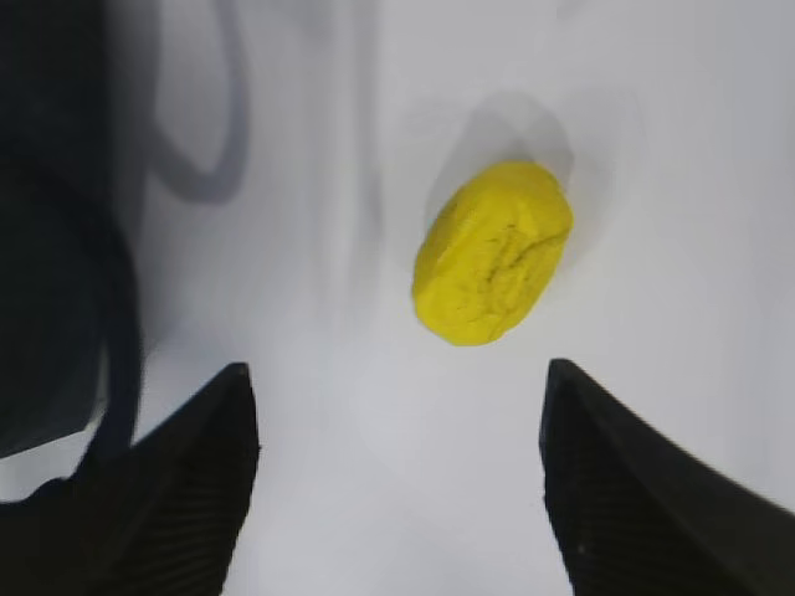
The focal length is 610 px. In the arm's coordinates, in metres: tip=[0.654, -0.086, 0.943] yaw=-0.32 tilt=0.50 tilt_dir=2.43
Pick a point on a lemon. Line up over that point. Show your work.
Lemon: at (490, 255)
Going straight down, the gripper lands at: (528, 277)
Gap right in the picture ≈ -0.013 m
Gap up in the picture ≈ 0.008 m
Picture right, in the arm's axes = (cos(yaw), sin(yaw)) = (cos(-0.32), sin(-0.32)) = (0.949, -0.315)
Picture up, in the arm's axes = (-sin(yaw), cos(yaw)) = (0.315, 0.949)
Move = gap right · picture right + gap up · picture up = -0.013 · (0.949, -0.315) + 0.008 · (0.315, 0.949) = (-0.010, 0.012) m
Goal = tip + move = (0.654, -0.086) + (-0.010, 0.012) = (0.644, -0.074) m
Length of the move = √((-0.010)² + 0.012²) = 0.016 m
Lined up already (within 0.02 m)? 0.016 < 0.02, so yes
